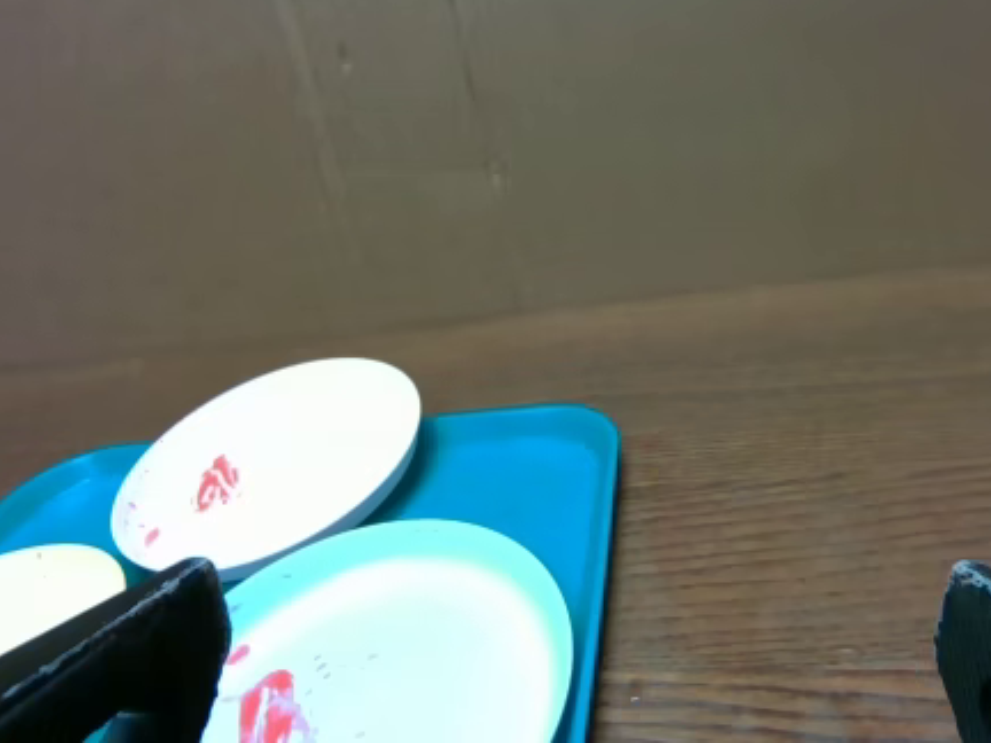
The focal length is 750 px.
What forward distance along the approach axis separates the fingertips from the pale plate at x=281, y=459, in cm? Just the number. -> 32.8
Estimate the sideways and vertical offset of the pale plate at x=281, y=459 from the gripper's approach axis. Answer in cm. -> left: 19.5, down: 20.6
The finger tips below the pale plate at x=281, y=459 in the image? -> yes
